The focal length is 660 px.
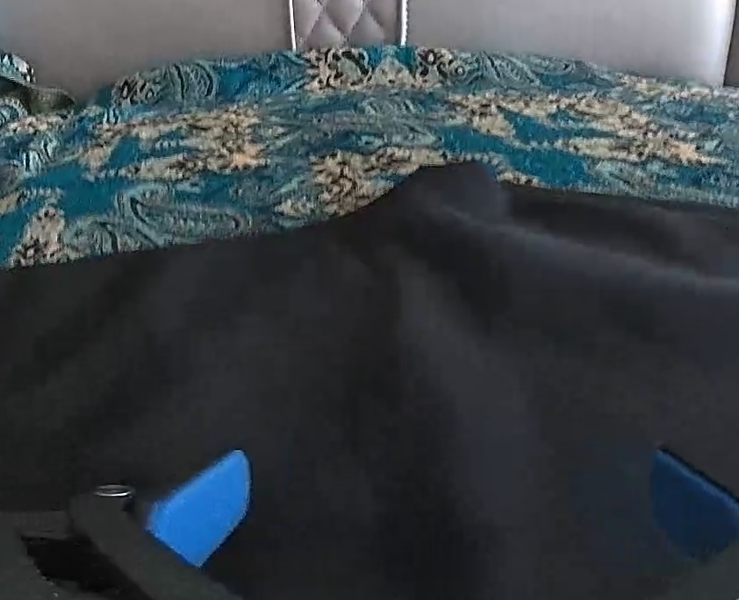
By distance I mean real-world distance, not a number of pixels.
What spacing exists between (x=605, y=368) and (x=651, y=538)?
0.189ft

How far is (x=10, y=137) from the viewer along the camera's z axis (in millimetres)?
397

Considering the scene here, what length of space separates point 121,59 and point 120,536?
18.40 inches

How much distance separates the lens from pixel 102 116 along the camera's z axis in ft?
1.340

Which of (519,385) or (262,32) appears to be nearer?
(519,385)

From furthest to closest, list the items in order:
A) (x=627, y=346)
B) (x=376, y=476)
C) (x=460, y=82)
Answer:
(x=460, y=82), (x=627, y=346), (x=376, y=476)

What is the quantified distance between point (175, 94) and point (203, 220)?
0.703ft

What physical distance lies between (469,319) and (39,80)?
1.463 ft

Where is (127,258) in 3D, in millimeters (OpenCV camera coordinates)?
(-89, -15, 229)

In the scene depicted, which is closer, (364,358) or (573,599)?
(573,599)

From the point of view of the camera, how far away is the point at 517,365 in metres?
0.195

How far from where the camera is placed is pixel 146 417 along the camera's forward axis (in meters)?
0.180

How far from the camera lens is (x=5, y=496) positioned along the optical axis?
0.160m

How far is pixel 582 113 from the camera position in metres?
0.356

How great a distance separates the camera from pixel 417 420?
0.603 feet

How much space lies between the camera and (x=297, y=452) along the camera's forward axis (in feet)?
0.583

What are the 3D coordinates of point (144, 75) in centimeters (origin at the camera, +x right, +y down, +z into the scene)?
(-17.5, -16.9, 45.8)

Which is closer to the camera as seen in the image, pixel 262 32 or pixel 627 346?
pixel 627 346

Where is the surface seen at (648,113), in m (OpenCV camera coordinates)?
(0.166, -0.114, 0.358)

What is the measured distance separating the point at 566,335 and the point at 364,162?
15.2 cm

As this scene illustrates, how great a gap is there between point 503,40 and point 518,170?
0.708ft

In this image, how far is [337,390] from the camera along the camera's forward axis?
0.628ft

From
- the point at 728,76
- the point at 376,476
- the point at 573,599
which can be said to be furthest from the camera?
the point at 728,76
